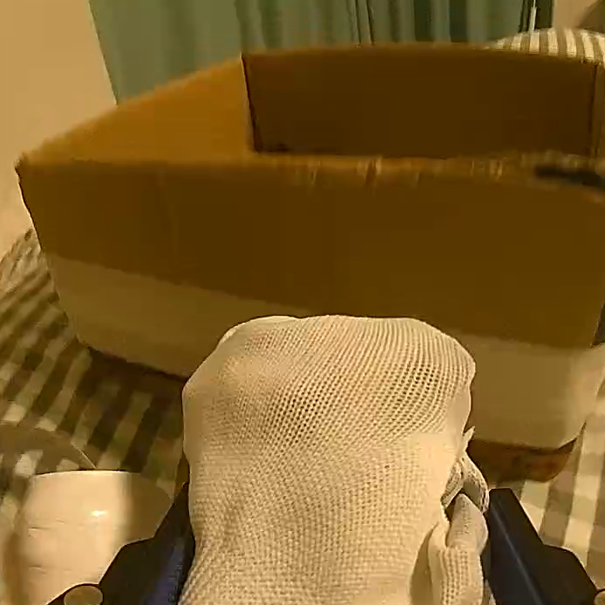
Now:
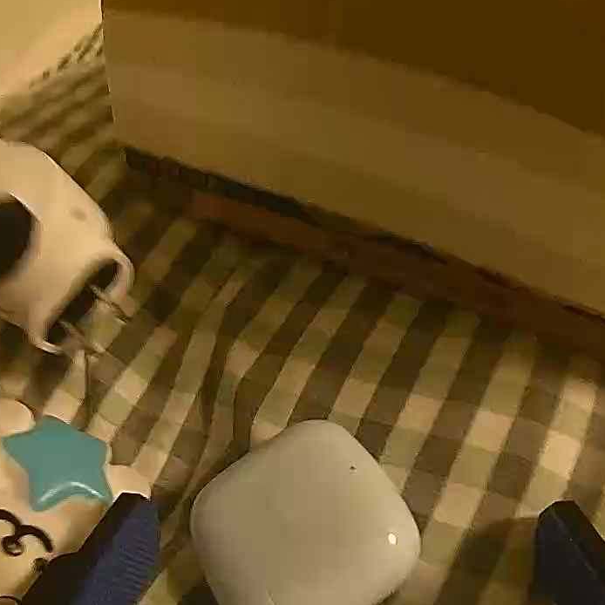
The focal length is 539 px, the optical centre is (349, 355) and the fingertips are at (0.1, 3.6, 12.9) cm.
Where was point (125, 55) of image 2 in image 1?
[67, 290]
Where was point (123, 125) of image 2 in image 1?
[78, 329]
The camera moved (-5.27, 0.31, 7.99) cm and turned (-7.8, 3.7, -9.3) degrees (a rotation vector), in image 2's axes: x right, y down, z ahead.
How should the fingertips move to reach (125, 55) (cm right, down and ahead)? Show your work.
Same point in image 1: (67, 290)
Lens distortion: too large to triangulate
Depth by eye ≈ 11.0 cm
Right of the camera ≈ -5.5 cm
Down from the camera ≈ -7.4 cm
From the fingertips = (right, down, depth) - fingertips = (-5.5, -7.4, 11.0) - (0.1, 3.6, 12.9) = (-5.6, -11.0, -1.9) cm
Between the fingers? no
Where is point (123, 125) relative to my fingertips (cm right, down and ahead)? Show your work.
Same point in image 1: (78, 329)
Lens distortion: too large to triangulate
Depth by eye ≈ 12.9 cm
Right of the camera ≈ -6.2 cm
Down from the camera ≈ -6.3 cm
From the fingertips = (right, down, depth) - fingertips = (-6.2, -6.3, 12.9) - (0.1, 3.6, 12.9) = (-6.3, -9.9, 0.0) cm
Between the fingers? no
